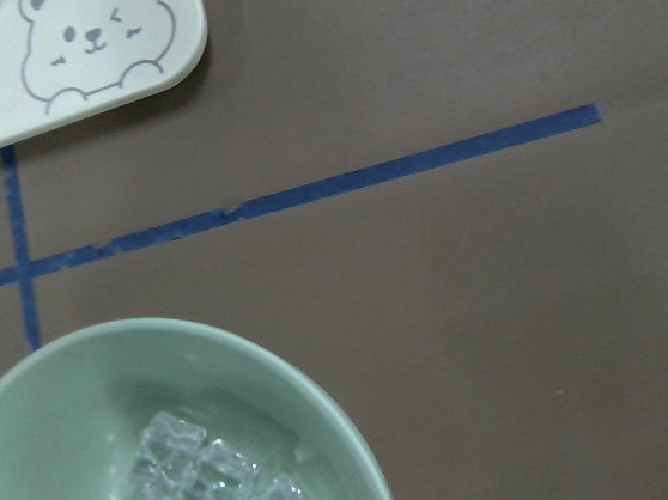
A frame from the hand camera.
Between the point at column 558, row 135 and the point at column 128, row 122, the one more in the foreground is the point at column 558, row 135.
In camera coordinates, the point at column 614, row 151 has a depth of 26 cm.
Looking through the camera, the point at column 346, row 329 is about 28 cm away.
